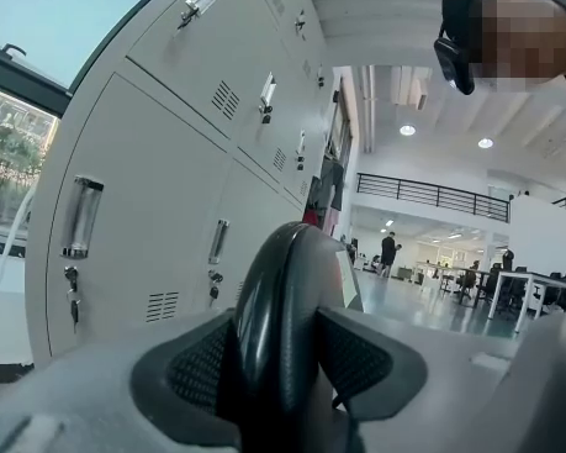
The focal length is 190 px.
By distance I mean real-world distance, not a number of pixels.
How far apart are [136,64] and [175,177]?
0.612 feet

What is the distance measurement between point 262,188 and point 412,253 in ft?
24.414

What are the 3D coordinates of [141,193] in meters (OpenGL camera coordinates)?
(-0.213, 0.048, -0.235)

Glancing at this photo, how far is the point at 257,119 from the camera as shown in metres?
0.441

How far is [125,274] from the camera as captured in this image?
23.4cm

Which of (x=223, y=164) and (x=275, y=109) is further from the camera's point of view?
(x=275, y=109)

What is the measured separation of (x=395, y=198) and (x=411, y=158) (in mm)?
1664

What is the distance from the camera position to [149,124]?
0.708ft

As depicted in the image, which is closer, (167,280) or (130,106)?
(130,106)

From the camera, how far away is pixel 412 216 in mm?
6122

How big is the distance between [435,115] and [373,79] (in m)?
2.738

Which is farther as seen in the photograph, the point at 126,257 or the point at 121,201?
the point at 126,257

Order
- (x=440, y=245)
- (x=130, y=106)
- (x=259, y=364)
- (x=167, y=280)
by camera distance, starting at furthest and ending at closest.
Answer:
1. (x=440, y=245)
2. (x=167, y=280)
3. (x=130, y=106)
4. (x=259, y=364)

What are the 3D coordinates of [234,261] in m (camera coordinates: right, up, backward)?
(-0.131, -0.095, -0.497)

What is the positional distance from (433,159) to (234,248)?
8.146m

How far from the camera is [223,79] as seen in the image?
309mm

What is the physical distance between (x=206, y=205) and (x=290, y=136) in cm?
42.7

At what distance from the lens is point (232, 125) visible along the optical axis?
37.0 centimetres

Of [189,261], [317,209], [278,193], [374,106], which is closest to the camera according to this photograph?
[189,261]

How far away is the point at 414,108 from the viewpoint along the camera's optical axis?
4601 millimetres

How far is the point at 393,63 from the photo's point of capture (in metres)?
1.296

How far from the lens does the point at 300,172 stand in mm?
778

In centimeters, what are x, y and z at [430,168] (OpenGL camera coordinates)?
(552.3, 208.5, -575.8)
